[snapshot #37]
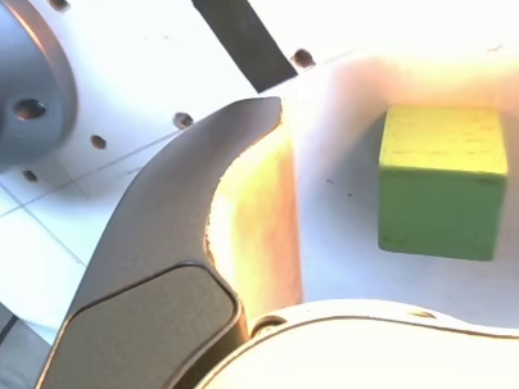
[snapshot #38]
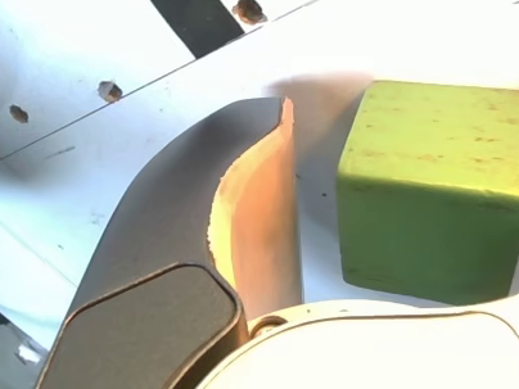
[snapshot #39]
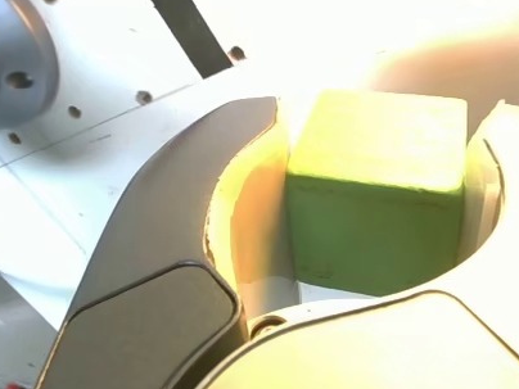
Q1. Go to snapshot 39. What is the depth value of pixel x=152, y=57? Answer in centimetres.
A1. 26.2 centimeters.

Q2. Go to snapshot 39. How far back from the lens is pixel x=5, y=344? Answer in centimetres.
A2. 235.2 centimeters.

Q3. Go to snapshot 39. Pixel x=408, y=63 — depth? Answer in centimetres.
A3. 22.3 centimeters.

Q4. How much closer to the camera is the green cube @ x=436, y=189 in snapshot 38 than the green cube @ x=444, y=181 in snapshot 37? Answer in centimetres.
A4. 5.6 centimeters.

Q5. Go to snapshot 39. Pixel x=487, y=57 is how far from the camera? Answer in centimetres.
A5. 21.0 centimeters.

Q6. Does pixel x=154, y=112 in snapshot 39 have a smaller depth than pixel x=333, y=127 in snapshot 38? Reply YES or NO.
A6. NO.

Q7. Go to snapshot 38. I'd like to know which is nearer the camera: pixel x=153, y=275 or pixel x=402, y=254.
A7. Pixel x=153, y=275.

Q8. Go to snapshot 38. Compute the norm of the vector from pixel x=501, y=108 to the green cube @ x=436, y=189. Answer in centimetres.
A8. 3.2 centimeters.

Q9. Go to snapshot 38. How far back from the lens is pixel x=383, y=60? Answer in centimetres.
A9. 12.9 centimeters.

